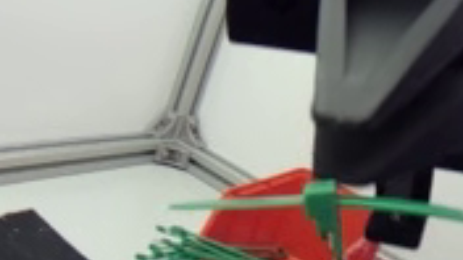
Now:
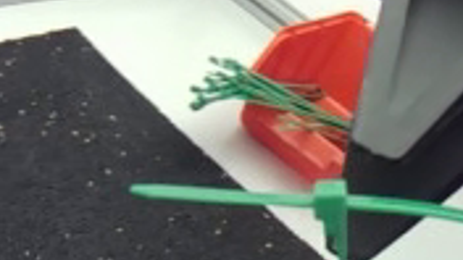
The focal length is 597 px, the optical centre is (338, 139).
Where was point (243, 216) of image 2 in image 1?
out of view
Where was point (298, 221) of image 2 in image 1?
out of view
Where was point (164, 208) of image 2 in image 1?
out of view
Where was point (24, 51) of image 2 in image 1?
out of view
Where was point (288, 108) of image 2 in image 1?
out of view
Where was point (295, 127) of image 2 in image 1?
out of view
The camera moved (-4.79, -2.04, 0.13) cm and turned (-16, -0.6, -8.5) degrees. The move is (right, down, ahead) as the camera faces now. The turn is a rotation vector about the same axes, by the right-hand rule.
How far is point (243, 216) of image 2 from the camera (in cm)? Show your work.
Match in image 1: out of view, so can't triangulate
Depth ≈ 52.5 cm
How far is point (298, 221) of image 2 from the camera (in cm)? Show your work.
Match in image 1: out of view, so can't triangulate
Depth ≈ 58.1 cm
